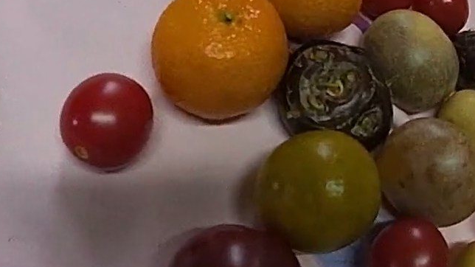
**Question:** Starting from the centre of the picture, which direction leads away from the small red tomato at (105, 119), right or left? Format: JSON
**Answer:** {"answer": "right"}

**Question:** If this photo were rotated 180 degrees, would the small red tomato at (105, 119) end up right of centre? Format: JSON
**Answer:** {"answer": "yes"}

